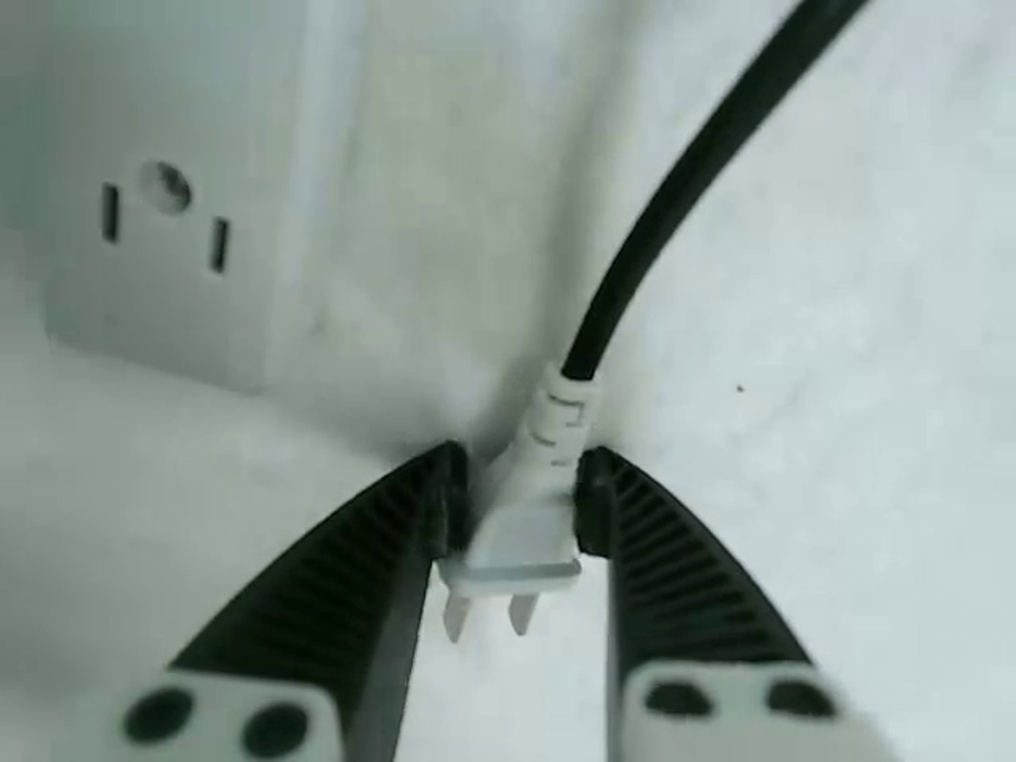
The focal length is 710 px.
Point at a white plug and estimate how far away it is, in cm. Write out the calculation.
Location: (519, 556)
Opposite edges: (476, 489), (573, 533)
Span in pixels = sqrt((573 - 476)**2 + (533 - 489)**2) = 107 px
Physical span ~ 1.8 cm
Depth = focal length * physical span / span in pixels = 710 * 1.8 / 107 = 11.9 cm
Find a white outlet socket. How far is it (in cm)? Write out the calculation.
Location: (196, 123)
Opposite edges: (37, 176), (333, 197)
Span in pixels = sqrt((333 - 37)**2 + (197 - 176)**2) = 297 px
Physical span ~ 3.7 cm
Depth = focal length * physical span / span in pixels = 710 * 3.7 / 297 = 8.8 cm
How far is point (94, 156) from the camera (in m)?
0.088
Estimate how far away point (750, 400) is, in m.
0.109
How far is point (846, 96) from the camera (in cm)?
8.6
